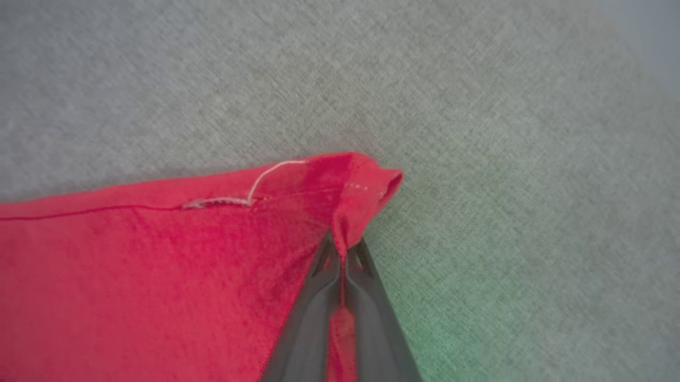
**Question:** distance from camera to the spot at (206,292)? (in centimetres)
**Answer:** 9.2

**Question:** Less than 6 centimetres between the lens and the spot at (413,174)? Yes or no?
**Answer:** No.

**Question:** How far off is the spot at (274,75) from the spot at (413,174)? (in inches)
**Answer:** 2.4

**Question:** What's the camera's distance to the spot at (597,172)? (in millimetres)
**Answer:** 105

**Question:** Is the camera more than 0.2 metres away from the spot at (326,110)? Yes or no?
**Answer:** No.

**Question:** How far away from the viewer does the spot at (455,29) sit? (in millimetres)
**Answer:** 96

